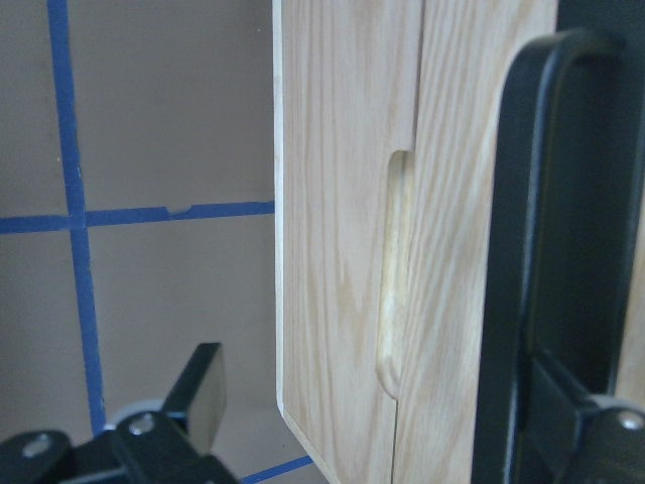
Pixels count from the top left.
Q1. From where the camera stands, is pixel (207, 356) or pixel (293, 46) closer? Return JSON.
A1. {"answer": "pixel (207, 356)"}

Q2. Next, the distance between pixel (293, 46) and pixel (626, 39). Answer in cm. No need to be exact. Return JSON.
A2. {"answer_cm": 21}

Q3. Tell me if pixel (566, 348) is nearer to the camera than 6 cm. Return JSON.
A3. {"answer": false}

Q4. Guess how far pixel (626, 39) is from the lens. Answer in cm. No need to be exact. Return JSON.
A4. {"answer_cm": 12}

Q5. Check whether the distance from the camera to pixel (36, 119) is below 10 cm. Return JSON.
A5. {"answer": false}

Q6. how far away is pixel (566, 359) from the camera in this shot
Answer in cm. No need to be exact. Return JSON.
A6. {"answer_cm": 14}

